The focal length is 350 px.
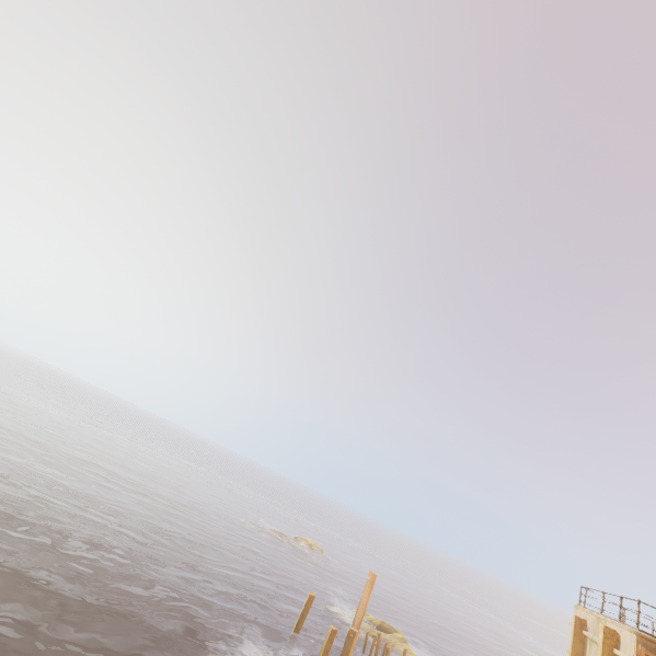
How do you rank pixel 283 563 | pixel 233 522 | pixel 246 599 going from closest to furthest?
pixel 246 599 → pixel 283 563 → pixel 233 522

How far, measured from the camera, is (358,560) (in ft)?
227

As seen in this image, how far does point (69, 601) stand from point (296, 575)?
27.0 meters

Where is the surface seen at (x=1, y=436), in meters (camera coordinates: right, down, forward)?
(-34.38, 11.49, 36.27)

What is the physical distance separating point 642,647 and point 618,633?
1.94 metres

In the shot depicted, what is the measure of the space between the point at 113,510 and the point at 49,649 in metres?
20.1

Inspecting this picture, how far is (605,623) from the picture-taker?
15140 mm

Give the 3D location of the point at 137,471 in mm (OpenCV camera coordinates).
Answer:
(-28778, 21743, 52115)

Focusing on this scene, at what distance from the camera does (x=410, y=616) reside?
141ft

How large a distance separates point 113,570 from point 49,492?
12.0 m

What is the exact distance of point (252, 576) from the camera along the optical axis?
98.4 ft

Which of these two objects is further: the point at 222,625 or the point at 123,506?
the point at 123,506

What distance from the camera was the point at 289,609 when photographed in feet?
87.3

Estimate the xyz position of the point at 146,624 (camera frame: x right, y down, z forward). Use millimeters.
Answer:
(-8635, 14104, 16275)

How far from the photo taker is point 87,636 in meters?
13.7

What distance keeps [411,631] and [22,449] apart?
44.4 m

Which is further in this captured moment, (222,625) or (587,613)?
(222,625)

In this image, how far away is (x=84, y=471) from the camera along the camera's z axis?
38.1 meters

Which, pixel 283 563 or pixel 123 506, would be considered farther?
pixel 283 563

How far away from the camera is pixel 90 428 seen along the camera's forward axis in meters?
74.1

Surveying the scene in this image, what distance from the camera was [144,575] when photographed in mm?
20962

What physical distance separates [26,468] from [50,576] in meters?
18.9

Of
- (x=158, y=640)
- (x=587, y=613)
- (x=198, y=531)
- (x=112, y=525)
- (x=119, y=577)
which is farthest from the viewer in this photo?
(x=198, y=531)
